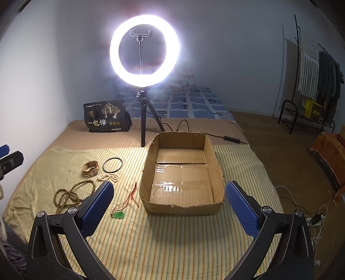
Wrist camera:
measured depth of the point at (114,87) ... 1155 mm
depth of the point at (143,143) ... 495 mm
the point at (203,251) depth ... 187 mm
